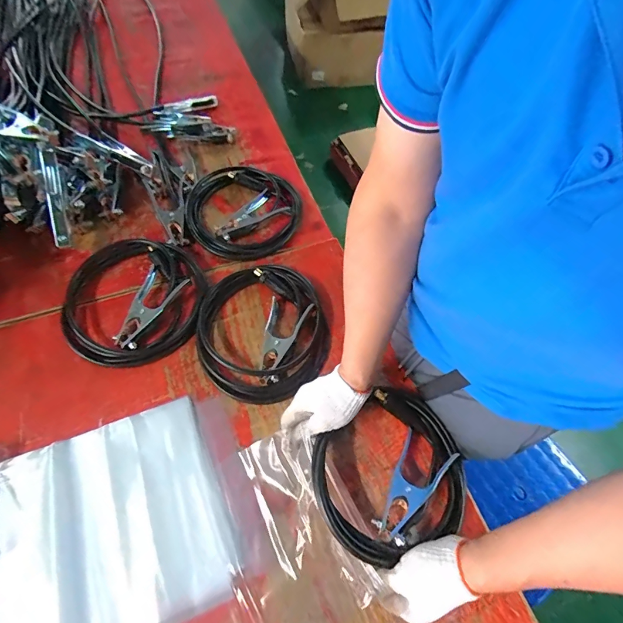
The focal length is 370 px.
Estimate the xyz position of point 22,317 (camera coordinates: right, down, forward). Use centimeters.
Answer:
(-52.0, 1.1, 67.0)

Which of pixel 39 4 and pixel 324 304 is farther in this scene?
pixel 39 4

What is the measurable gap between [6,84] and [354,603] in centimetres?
132.8

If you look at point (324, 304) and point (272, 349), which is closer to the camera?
point (272, 349)

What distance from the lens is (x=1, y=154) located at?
2.185 ft

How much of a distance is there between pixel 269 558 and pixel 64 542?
275 mm

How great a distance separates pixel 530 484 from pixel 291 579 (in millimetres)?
512

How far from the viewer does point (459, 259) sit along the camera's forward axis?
1.194 feet

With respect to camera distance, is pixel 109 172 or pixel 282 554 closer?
pixel 282 554

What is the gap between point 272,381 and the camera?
2.005 ft

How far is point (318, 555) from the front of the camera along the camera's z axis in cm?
50.8

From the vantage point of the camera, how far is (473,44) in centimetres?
23.0

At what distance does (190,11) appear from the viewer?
1227 mm

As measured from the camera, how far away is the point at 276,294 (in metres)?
0.71

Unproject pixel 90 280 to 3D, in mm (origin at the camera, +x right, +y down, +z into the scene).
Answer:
(-404, -56, 679)

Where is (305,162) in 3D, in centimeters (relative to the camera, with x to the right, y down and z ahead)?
(-3.0, -80.9, 201.7)

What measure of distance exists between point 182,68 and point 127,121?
0.28 metres

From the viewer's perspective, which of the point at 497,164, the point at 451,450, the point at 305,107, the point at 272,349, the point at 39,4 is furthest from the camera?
the point at 305,107

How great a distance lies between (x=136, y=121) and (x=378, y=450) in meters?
0.92

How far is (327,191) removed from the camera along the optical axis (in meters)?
2.02

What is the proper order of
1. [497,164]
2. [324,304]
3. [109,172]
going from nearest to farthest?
[497,164]
[324,304]
[109,172]

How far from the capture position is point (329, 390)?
0.54 m

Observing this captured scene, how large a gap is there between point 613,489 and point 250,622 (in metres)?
0.44
